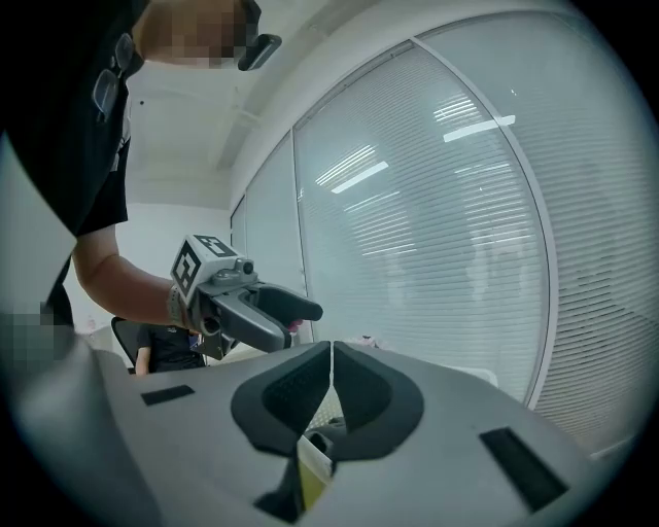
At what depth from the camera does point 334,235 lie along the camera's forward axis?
81.9 cm

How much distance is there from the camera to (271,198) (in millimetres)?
1281

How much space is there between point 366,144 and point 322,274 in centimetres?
73.1

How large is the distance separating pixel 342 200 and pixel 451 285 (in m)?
0.63

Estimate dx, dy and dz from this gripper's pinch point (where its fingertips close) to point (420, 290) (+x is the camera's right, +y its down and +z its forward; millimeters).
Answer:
(351, 57, 437)

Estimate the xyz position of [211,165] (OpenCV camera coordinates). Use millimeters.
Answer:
(-2193, -1790, 2180)

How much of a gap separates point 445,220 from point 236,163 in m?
3.28

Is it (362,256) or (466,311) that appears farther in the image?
(362,256)

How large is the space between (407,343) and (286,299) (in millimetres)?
594

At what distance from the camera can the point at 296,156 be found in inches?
40.74

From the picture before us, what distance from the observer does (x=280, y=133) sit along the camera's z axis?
120.4 cm

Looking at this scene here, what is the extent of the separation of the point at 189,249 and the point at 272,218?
3.976 feet

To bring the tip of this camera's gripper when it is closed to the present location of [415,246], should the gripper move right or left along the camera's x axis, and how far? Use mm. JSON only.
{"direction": "right", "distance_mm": 332}

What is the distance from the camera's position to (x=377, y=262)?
0.66 m

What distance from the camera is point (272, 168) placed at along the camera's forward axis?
4.254 ft

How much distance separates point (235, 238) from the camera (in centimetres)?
217.3

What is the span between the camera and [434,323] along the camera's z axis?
1.661 ft

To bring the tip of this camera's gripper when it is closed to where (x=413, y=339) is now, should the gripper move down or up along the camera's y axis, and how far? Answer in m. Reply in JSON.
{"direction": "down", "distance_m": 0.264}

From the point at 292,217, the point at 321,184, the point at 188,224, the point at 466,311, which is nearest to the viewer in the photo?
the point at 466,311

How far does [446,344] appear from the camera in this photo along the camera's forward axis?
469 millimetres

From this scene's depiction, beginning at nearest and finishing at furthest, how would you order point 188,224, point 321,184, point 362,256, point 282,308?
point 282,308, point 362,256, point 321,184, point 188,224

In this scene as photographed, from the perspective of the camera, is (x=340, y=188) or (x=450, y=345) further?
(x=340, y=188)

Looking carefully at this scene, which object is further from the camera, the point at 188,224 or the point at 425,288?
the point at 188,224

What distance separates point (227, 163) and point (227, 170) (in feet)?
0.48

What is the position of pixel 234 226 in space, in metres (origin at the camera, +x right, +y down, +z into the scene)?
(-1.539, -0.563, 2.228)

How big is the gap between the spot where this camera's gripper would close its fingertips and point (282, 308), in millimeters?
145

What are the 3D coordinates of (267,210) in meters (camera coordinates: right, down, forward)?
(-0.583, -0.476, 1.336)
